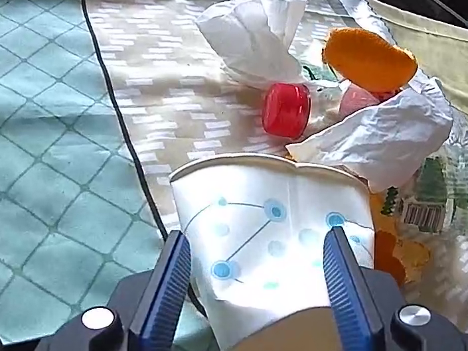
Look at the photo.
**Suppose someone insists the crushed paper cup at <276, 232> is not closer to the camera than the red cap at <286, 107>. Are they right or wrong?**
wrong

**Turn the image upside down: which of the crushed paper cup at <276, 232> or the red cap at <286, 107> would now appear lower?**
the red cap

